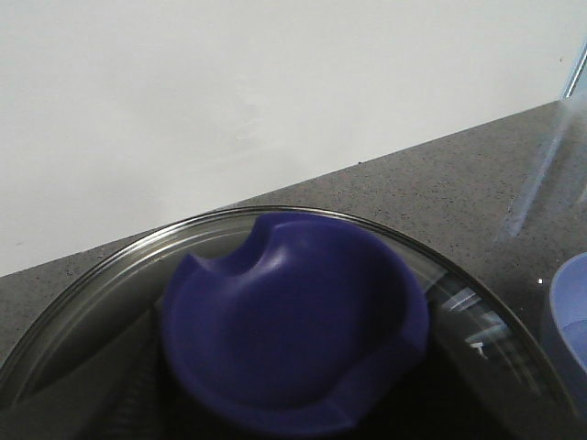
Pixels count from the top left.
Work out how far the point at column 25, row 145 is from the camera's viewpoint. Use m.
0.310
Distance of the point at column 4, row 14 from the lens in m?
0.262
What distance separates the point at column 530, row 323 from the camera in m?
0.345
